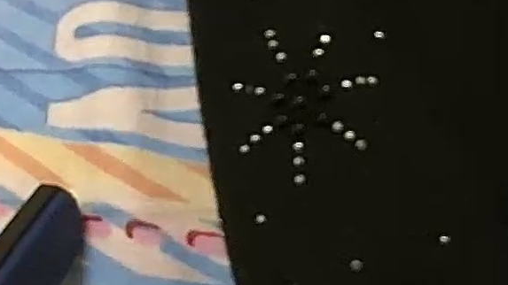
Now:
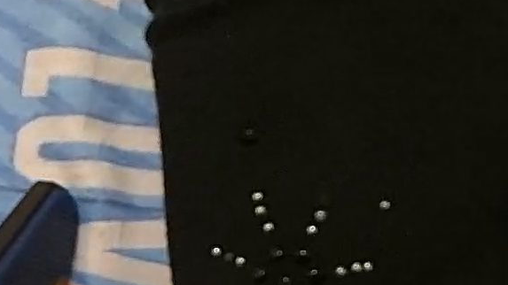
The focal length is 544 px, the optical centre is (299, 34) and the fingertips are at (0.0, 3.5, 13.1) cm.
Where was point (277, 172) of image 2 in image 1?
[288, 21]
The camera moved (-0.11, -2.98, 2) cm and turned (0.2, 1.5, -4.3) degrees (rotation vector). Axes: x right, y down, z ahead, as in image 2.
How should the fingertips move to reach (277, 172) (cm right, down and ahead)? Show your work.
In image 1: (288, 21)
Lens distortion: small
Without the rotation = (288, 21) rotated by (-0.2, -1.5, 4.3) degrees = (275, 22)
Parallax in y = 22 - 172 = -150 px
Pixels from centre = 22 - 34 = -12 px
Depth = (focal length * move down - pixels from centre * move ahead) / parallax = (544 * (-2.98) - (-12) * 2) / (-150) = (-1621.12 - (-24)) / (-150) = -1597.12 / (-150) = 10.6 cm
Right of the camera = (x - centre x) * depth / focal length = (277 - 299) * 10.6 / 544 = -0.4 cm
Down from the camera = (y - centre y) * depth / focal length = (172 - 34) * 10.6 / 544 = 2.7 cm
Offset = (right, down, depth) - fingertips = (-0.4, 2.7, 10.6) - (0.0, 3.5, 13.1) = (-0.4, -0.8, -2.5) cm
Is that point where the fingertips would close? maybe
